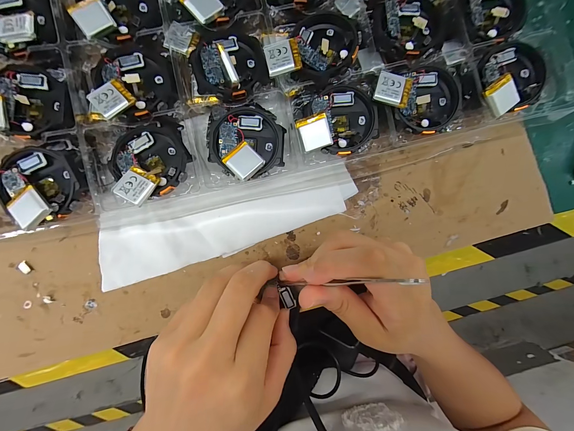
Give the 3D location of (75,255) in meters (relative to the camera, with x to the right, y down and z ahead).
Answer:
(-0.169, 0.032, 0.198)

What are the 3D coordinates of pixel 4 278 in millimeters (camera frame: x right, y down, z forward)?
(-219, 49, 192)

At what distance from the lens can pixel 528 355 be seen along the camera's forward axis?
938mm

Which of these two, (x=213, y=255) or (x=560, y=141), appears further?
(x=560, y=141)

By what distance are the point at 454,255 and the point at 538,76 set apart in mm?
147

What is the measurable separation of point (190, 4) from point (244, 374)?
235 mm

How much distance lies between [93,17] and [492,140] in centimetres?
32.2

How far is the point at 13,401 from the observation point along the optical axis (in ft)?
2.901

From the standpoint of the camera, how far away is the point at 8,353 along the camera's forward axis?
0.619 feet

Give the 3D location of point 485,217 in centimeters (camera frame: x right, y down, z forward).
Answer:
(17.3, 0.2, 21.6)

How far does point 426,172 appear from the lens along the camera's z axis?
0.707 ft

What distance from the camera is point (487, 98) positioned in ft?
0.574

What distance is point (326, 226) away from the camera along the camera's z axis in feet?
0.690

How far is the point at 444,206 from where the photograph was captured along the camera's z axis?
0.213 metres

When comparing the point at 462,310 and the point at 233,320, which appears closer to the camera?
the point at 233,320

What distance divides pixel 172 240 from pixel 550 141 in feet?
1.125

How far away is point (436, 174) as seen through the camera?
21.6cm

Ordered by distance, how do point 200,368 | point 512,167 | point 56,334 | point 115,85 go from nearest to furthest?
point 200,368, point 115,85, point 56,334, point 512,167

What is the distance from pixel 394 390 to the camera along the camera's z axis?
1.016 ft

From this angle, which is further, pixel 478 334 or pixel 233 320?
pixel 478 334

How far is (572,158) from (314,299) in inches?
10.88

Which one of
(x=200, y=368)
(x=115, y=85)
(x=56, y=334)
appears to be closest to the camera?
(x=200, y=368)

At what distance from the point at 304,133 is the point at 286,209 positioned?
0.063 meters
